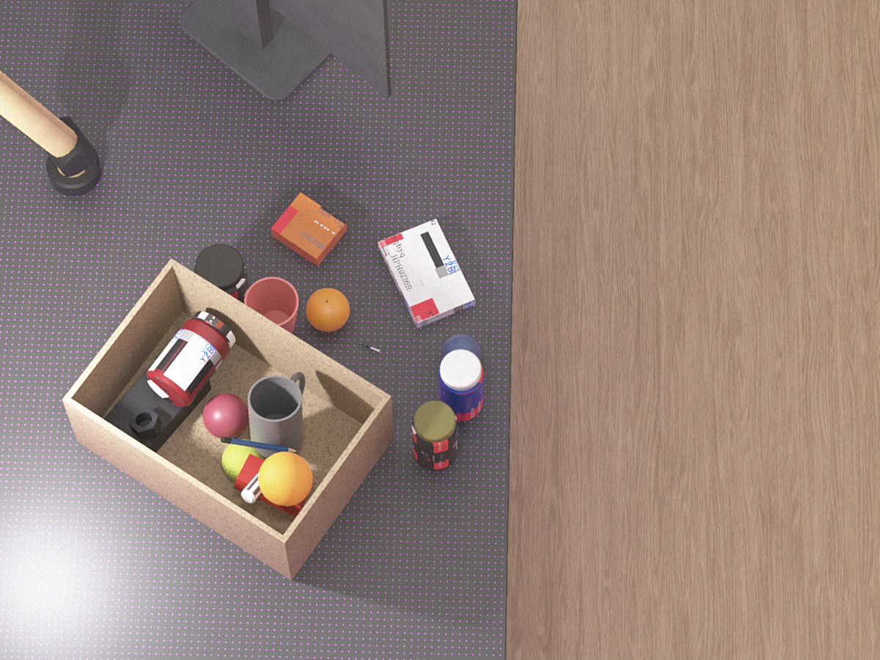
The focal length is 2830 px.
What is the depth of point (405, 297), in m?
4.181
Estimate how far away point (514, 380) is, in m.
4.883
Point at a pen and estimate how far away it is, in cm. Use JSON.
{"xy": [256, 444], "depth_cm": 397.6}
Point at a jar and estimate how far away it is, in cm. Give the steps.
Location: (191, 358)
Endpoints: (162, 396), (220, 320)
Size in pixels = √((220 − 162)² + (396 − 320)²) = 96 px
Physical size ≈ 13.6 cm
Depth = focal length × physical size ÷ size in pixels = 2830 × 13.6 ÷ 96 = 400.9 cm
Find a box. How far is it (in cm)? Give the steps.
Location: (426, 273)
Endpoints: (398, 286), (455, 259)
Size in pixels = √((455 − 398)² + (286 − 259)²) = 63 px
Physical size ≈ 9.6 cm
Depth = focal length × physical size ÷ size in pixels = 2830 × 9.6 ÷ 63 = 431.2 cm
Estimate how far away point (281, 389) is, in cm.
401.7
